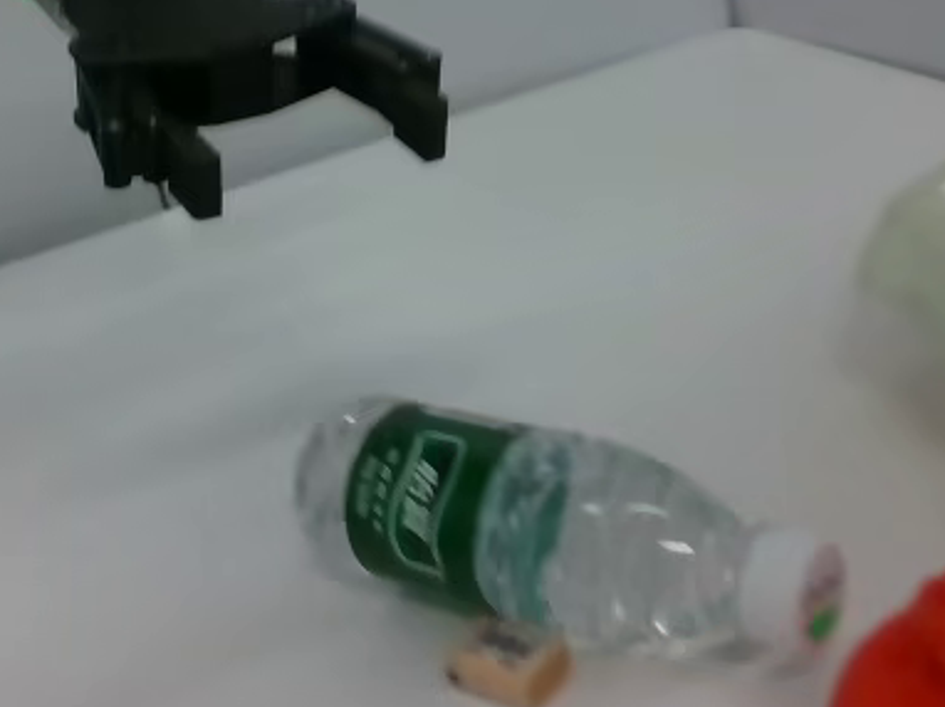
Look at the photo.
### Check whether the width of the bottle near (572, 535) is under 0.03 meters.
No.

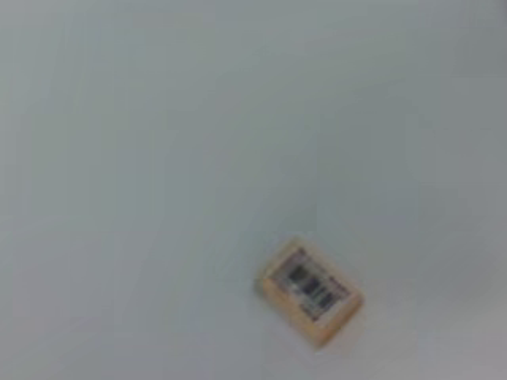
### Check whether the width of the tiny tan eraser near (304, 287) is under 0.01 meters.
No.

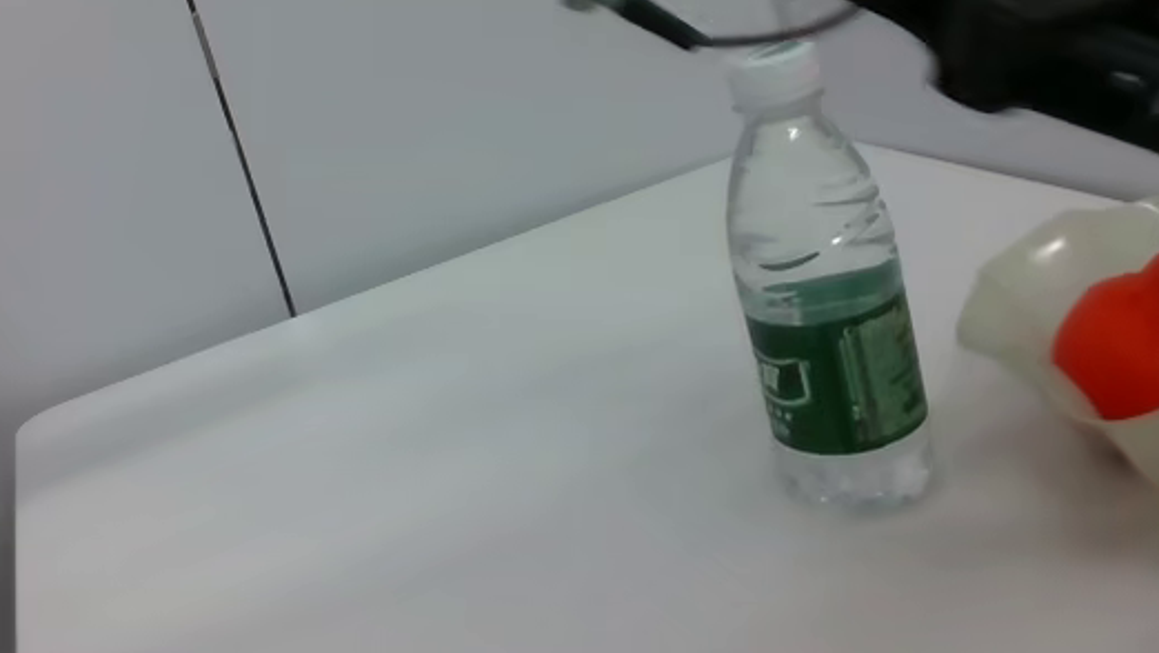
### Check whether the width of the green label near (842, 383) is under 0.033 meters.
No.

